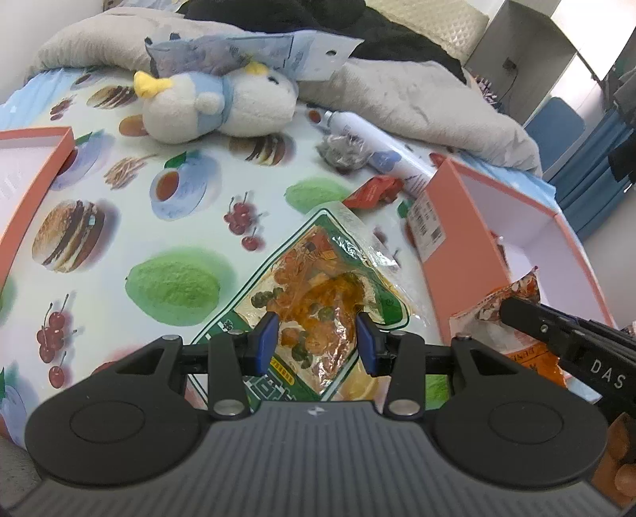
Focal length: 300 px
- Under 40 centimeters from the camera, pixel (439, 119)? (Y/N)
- N
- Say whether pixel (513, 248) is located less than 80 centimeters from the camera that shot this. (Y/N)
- Y
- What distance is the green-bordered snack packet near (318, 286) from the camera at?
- about 16 centimeters
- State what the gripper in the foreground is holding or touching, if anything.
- The gripper's jaws are open on either side of the green-bordered food packet, and nothing is clearly gripped between them.
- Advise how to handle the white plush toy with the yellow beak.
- Grip it gently around its soft body, since it will squash easily under light pressure.
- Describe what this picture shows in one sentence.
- A black two-jawed gripper reaches over a bed covered with a food-patterned sheet, where a clear-fronted food packet, a white plush toy, a white tube, small wrapped items and open pink-edged boxes are lying, with bedding piled behind them.
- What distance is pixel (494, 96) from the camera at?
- about 171 centimeters
